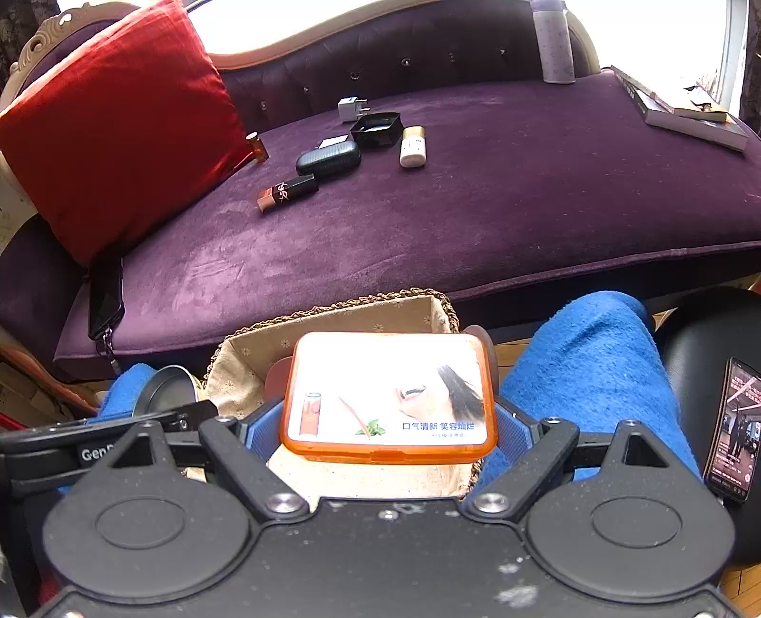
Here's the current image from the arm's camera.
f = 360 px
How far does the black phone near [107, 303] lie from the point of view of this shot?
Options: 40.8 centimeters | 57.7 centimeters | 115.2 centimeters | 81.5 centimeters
40.8 centimeters
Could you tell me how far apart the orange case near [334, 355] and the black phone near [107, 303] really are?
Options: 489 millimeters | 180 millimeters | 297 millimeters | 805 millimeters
489 millimeters
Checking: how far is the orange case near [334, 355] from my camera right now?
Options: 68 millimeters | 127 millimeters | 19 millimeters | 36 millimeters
127 millimeters
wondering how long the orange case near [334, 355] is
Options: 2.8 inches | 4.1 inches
2.8 inches
